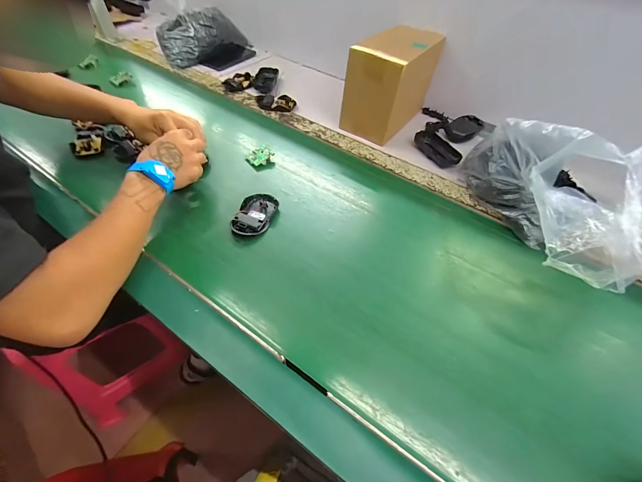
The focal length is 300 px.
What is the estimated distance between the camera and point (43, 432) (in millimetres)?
863

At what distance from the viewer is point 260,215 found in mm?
497

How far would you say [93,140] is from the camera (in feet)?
1.944

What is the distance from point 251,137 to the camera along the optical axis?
63.7cm

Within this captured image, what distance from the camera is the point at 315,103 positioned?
75.6cm

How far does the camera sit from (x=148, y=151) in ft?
1.476

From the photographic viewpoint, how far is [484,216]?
53.1 cm

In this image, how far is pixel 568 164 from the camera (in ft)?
1.976

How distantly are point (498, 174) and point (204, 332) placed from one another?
0.517m

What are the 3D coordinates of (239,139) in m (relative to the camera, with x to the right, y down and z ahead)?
(-0.172, -0.215, 0.628)

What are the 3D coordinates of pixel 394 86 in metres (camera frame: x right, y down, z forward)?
(0.138, -0.291, 0.555)

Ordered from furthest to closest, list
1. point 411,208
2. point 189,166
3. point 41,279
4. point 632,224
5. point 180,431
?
point 180,431 > point 411,208 > point 189,166 > point 632,224 > point 41,279

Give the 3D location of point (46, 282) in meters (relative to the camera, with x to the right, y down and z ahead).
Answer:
(-0.274, 0.041, 0.295)

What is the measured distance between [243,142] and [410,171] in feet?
1.153

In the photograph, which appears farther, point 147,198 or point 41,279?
point 147,198

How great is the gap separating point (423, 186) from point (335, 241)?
0.224 m

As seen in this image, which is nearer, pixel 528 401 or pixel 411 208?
pixel 528 401

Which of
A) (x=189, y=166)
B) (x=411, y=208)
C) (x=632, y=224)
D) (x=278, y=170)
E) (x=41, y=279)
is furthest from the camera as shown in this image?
(x=278, y=170)

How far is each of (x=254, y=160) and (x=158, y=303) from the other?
32.2 cm

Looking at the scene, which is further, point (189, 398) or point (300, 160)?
point (189, 398)

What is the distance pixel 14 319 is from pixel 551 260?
63.8 cm

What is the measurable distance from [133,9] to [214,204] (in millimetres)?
1125

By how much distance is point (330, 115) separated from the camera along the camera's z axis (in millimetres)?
713
